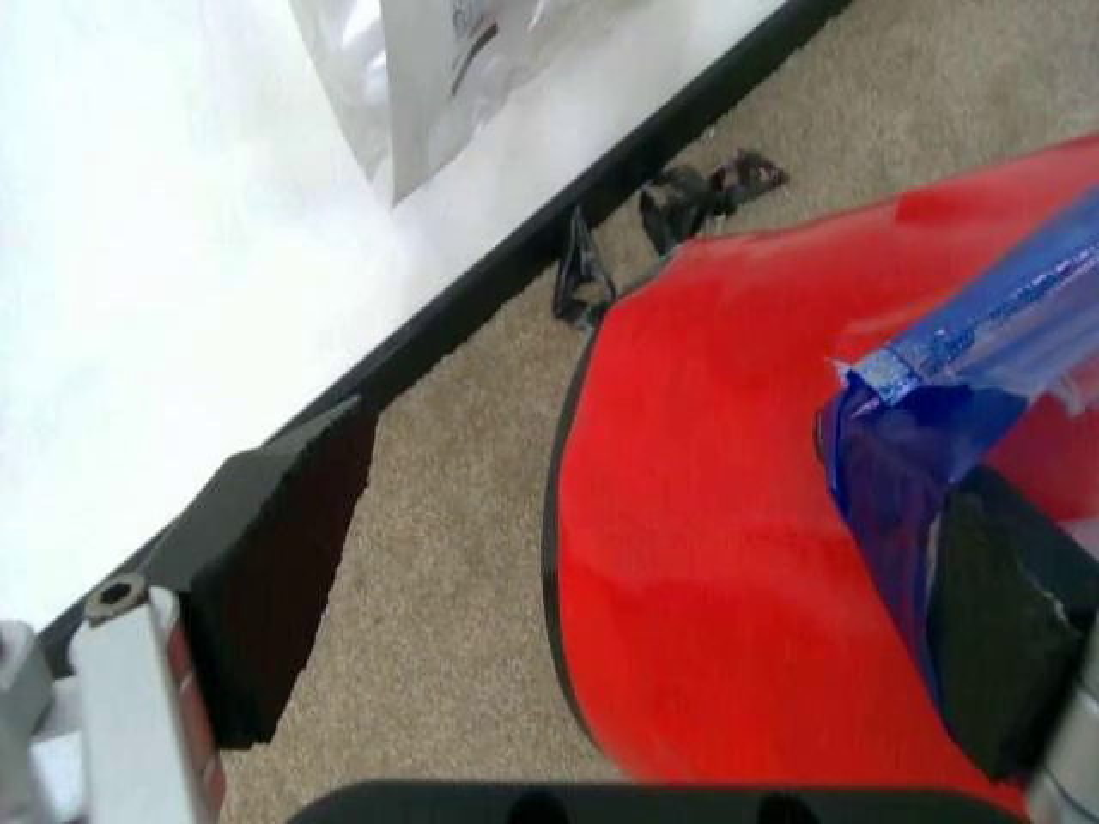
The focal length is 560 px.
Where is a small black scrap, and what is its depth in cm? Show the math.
Position in the image: (680, 198)
Opposite edges: (645, 224), (761, 155)
Span in the image = √((761 - 645)² + (224 - 155)²) = 135 px
True span ≈ 11.8 cm
Distance = focal length · true span / span in the image = 560 · 11.8 / 135 = 48.9 cm
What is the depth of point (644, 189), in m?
0.507
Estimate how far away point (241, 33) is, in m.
0.245
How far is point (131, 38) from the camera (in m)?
0.225
